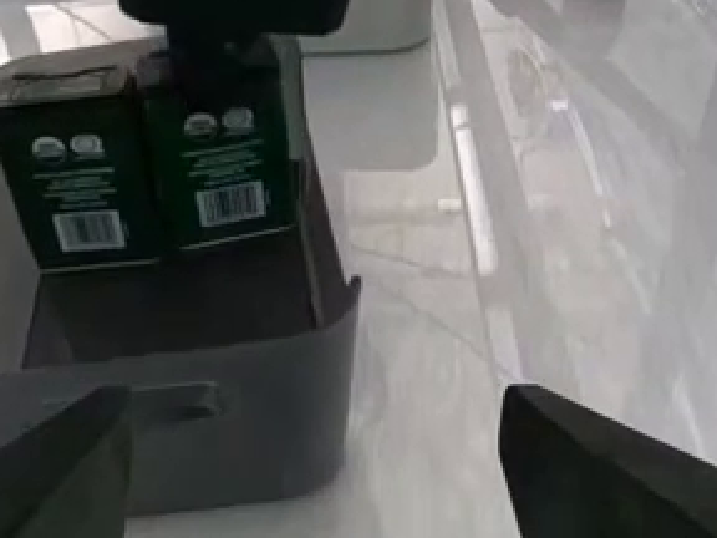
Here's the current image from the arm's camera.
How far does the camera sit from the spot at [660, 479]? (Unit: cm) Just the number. 8.1
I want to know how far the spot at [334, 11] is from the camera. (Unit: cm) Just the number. 21.1
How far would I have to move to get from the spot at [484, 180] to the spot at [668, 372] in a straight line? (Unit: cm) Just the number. 13.3
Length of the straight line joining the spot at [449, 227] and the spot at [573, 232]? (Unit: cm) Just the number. 5.3
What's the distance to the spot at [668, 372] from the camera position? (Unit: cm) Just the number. 30.6
